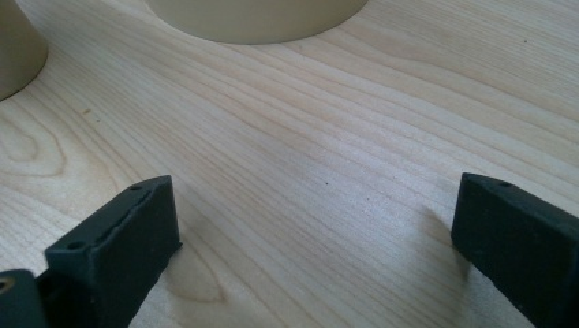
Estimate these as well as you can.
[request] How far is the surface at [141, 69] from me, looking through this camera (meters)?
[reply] It's roughly 0.132 meters from the lens.
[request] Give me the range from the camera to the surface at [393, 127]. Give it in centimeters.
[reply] It's 11.8 centimeters away.
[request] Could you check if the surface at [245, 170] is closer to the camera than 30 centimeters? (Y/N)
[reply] Y
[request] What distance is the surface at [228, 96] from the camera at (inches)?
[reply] About 4.9 inches from the camera.
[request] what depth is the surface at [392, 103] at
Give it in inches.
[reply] Somewhere near 4.9 inches.
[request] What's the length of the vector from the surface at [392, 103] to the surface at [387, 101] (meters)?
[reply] It's about 0.002 meters.
